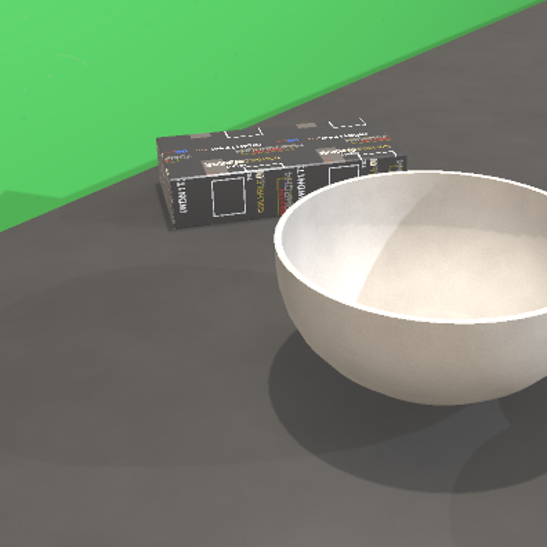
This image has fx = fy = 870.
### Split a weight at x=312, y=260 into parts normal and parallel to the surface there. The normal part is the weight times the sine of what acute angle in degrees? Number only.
22

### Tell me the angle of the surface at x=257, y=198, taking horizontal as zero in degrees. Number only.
90

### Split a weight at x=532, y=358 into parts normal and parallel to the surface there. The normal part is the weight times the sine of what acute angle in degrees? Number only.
12

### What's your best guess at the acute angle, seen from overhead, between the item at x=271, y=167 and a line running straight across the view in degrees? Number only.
13

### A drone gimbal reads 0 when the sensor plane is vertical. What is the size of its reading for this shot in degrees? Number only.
29

